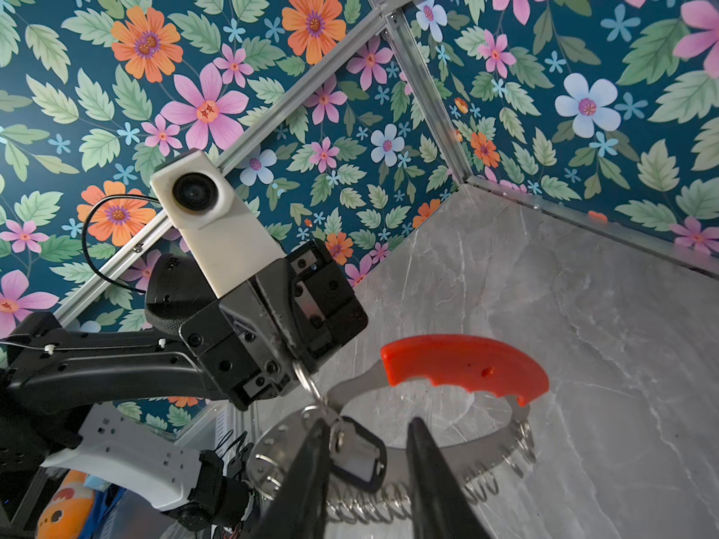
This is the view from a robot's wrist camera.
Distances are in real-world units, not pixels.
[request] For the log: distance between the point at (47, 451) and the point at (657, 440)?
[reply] 64.3 cm.
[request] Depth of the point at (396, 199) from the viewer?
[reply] 78.0 cm.
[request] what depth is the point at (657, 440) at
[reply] 30.8 cm.
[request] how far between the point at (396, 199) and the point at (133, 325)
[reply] 67.0 cm.
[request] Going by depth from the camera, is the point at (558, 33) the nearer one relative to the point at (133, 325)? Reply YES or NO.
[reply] YES.
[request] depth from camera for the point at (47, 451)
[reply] 34.1 cm.
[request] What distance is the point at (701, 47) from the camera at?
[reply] 26.0 cm.
